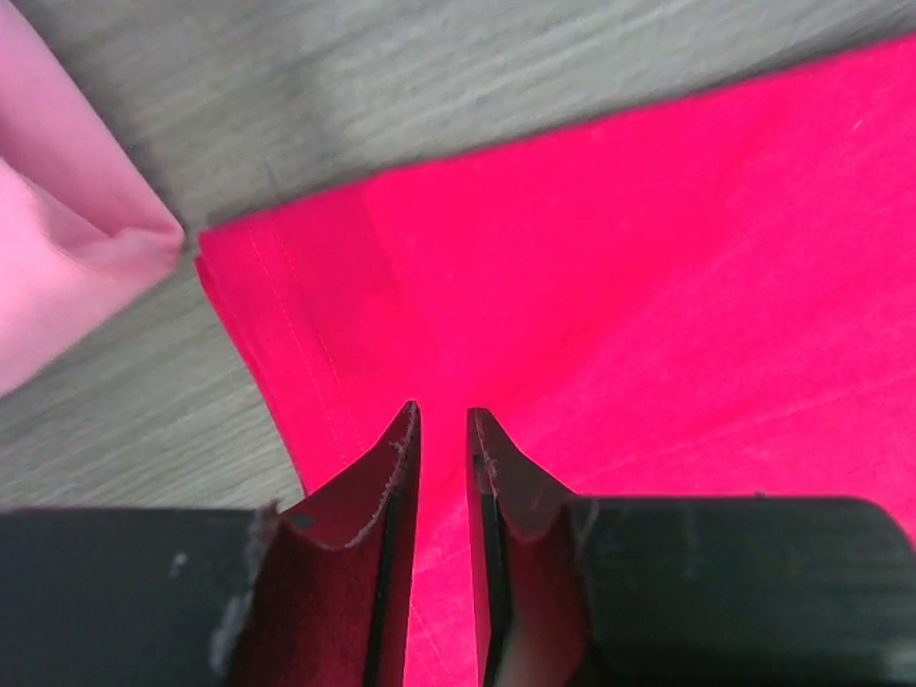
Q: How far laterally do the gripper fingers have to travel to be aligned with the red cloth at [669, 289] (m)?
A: 0.073 metres right
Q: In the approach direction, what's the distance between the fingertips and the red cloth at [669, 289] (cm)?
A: ~5.2 centimetres
